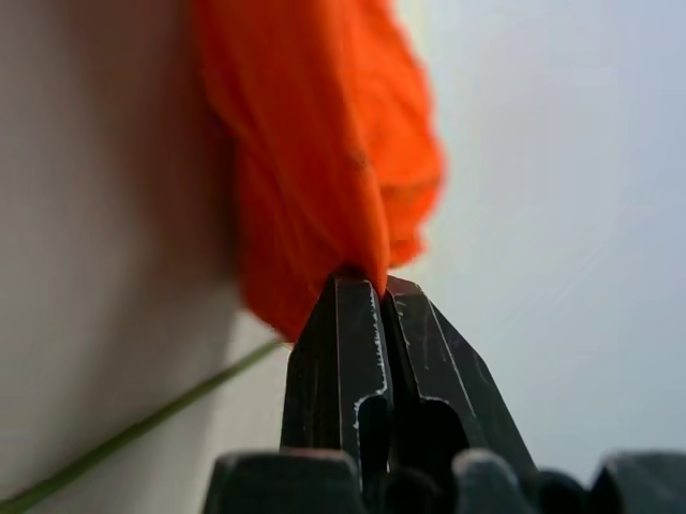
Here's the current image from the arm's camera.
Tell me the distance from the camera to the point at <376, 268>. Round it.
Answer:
3 in.
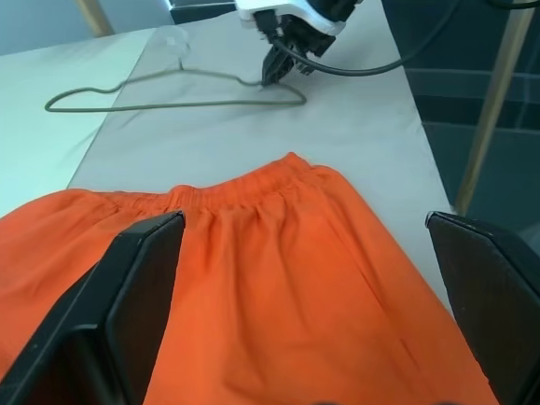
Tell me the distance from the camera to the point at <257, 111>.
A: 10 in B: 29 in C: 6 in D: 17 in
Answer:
D
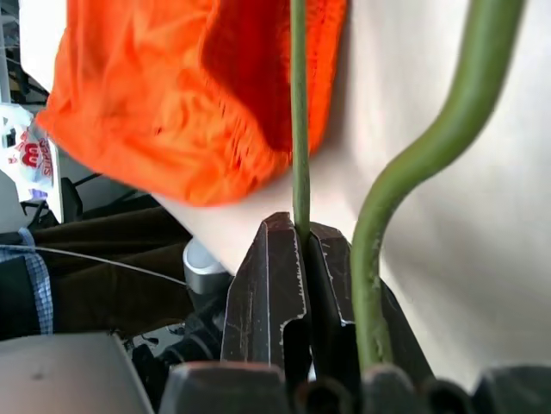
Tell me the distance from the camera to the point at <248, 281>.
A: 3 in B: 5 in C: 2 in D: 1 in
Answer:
A
